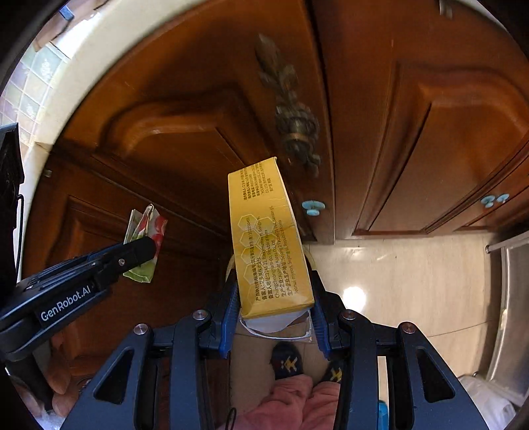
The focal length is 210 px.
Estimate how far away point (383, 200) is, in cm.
34.9
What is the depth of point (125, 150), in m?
0.203
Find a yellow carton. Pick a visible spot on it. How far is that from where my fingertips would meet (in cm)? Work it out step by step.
Where the fingertips would meet: at (272, 282), depth ≈ 12.9 cm
Yellow carton: at (269, 238), depth ≈ 12.1 cm
Forward = object depth - fingertip depth = 12.1 - 12.9 = -0.8 cm
Right of the fingertips ≈ -0.1 cm
Down from the fingertips ≈ -2.9 cm
Straight-line distance = √(forward² + right² + down²) = √((-0.8)² + (-0.1)² + (-2.9)²) = 3.0 cm
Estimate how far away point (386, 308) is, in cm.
58.8
